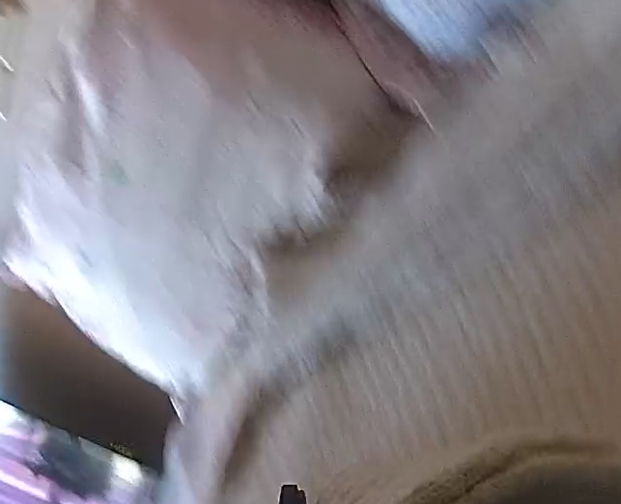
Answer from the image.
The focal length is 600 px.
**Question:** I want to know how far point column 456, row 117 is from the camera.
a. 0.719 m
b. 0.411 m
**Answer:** b.

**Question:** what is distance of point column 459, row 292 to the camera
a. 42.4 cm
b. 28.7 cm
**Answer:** b.

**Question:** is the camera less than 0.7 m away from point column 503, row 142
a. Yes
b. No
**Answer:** a.

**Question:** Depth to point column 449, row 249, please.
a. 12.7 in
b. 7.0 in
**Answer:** a.

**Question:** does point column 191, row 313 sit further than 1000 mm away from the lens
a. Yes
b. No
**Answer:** b.

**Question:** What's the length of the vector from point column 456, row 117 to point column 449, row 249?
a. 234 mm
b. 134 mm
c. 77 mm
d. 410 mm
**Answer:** b.

